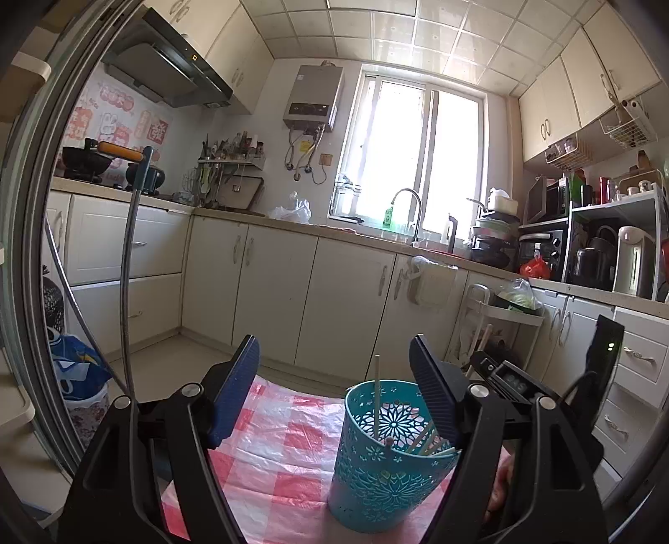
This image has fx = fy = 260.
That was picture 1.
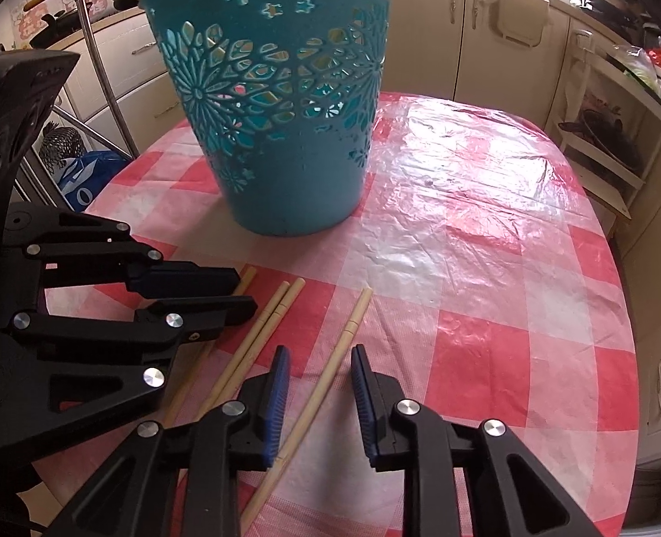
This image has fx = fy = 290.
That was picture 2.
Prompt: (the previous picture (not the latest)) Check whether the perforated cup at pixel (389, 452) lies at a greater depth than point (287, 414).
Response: No

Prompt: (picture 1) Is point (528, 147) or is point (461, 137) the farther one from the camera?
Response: Point (461, 137)

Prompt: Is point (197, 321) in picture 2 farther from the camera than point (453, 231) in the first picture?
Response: No

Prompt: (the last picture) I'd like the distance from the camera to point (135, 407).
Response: 7 cm

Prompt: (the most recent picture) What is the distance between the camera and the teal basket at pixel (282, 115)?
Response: 11 cm

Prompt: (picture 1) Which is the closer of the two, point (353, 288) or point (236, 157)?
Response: Point (353, 288)

